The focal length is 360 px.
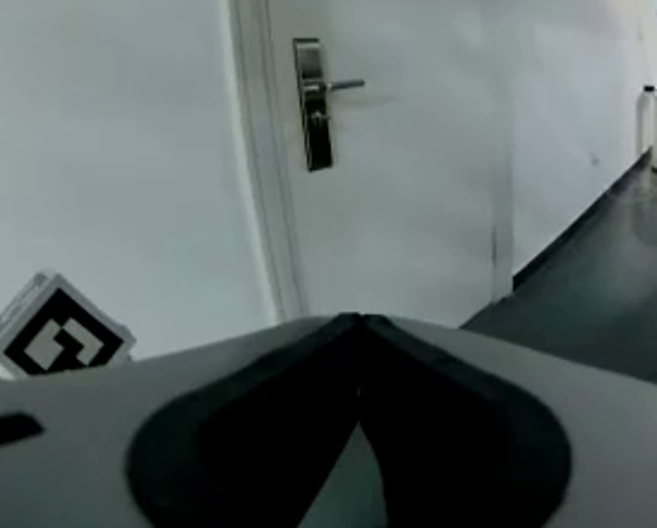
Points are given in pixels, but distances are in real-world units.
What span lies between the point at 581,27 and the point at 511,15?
2.888 ft

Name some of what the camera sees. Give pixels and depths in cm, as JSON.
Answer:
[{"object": "handle", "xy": [315, 99], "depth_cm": 84.0}]

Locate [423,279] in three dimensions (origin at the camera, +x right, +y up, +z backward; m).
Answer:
(0.330, -0.063, -1.279)

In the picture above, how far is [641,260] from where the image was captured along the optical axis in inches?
62.43

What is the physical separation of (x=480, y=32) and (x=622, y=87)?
6.953 feet

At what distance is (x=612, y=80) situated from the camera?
1.93 metres

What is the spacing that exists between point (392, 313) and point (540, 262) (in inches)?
41.18

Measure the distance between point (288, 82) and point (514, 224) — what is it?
1.23 metres

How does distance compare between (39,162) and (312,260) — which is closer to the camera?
(39,162)

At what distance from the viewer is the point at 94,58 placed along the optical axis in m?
0.57

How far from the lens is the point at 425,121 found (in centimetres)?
105.4

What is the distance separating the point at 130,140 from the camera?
0.67 meters

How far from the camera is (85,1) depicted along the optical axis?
20.06 inches

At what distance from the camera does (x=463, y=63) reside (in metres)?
1.06

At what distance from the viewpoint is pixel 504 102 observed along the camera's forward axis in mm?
1244

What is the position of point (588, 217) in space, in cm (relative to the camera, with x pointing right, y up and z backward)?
(174.8, 21.1, -209.8)

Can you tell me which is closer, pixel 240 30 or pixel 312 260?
pixel 240 30
